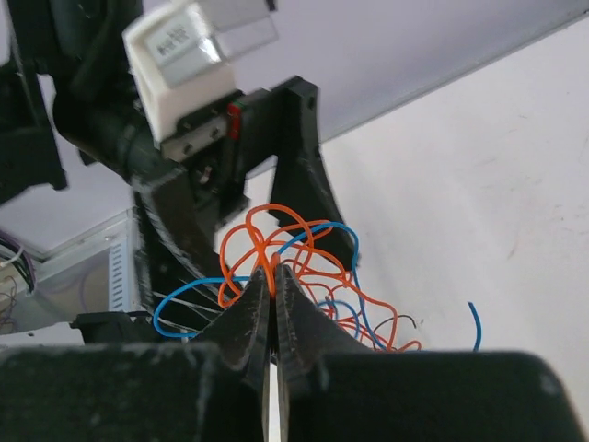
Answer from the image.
distance camera point (502, 110)
1) 20.9 cm
2) 52.3 cm
3) 33.1 cm
2
How far from the camera would you say point (279, 78) is?
1) 256.0 cm
2) 55.2 cm
3) 118.9 cm
2
Order point (181, 33) and point (103, 270) by distance to the camera: which is closest?
1) point (103, 270)
2) point (181, 33)
2
Which is further into the scene, point (546, 154) or point (288, 193)?
1) point (288, 193)
2) point (546, 154)
2
Checking: how far is point (65, 162) from my camera right now?
1) 36.1 cm
2) 57.9 cm
2
Kindly provide the distance between point (502, 110) and point (103, 270).
1) 63.3 cm
2) 35.1 cm
1
